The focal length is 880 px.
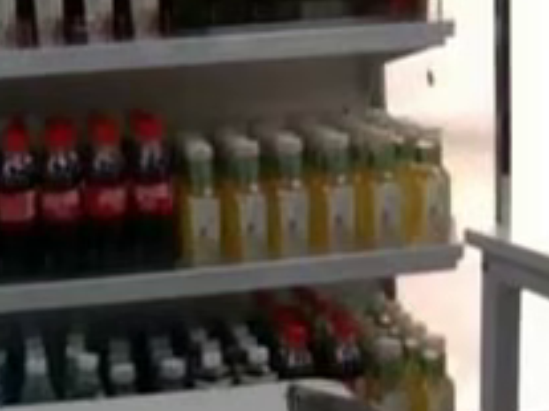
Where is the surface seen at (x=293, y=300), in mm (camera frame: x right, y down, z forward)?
(26, 170, 1602)

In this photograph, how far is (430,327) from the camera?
196.6 centimetres

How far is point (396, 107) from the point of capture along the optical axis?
5.971ft

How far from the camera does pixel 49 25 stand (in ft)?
4.316

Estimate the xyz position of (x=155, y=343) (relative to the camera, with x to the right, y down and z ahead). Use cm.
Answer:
(-20.7, 23.6, 149.5)

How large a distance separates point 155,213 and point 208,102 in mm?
389

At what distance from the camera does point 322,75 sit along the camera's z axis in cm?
175.9

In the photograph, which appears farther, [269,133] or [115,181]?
[269,133]

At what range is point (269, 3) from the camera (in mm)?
1419

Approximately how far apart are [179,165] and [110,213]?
0.144 metres

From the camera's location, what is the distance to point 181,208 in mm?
1389

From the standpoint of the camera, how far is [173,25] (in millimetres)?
1389

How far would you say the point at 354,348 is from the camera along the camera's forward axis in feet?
4.726

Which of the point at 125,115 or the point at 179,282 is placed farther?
the point at 125,115

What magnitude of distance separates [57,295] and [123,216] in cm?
16.2

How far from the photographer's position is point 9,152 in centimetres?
131.7

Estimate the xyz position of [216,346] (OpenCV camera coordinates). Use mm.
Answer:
(-101, 233, 1468)

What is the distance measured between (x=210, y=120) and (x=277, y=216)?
0.359m

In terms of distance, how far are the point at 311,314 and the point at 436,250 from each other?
9.21 inches

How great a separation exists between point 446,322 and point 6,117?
1.024 metres
